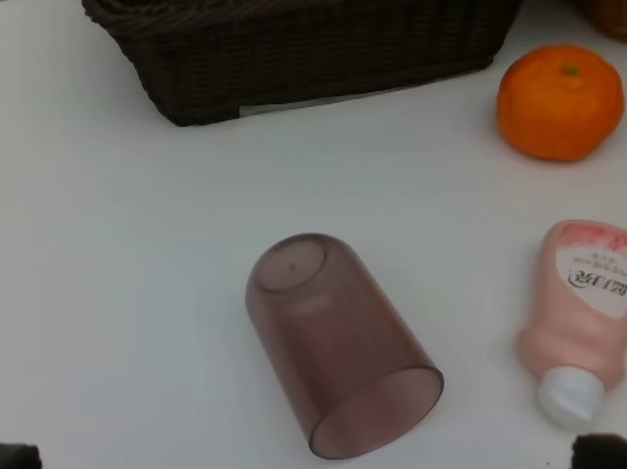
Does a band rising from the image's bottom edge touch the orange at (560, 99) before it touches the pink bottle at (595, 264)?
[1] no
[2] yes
1
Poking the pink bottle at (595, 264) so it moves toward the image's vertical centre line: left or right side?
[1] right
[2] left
1
